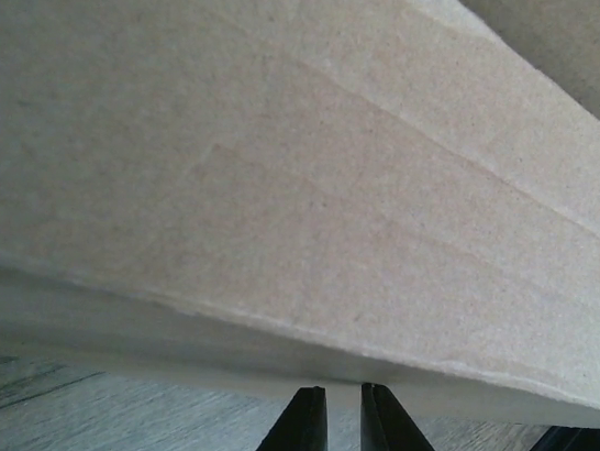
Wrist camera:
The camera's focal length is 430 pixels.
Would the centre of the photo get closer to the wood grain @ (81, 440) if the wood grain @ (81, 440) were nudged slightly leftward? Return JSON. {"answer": "no"}
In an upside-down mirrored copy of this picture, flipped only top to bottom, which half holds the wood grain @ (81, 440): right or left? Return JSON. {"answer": "left"}
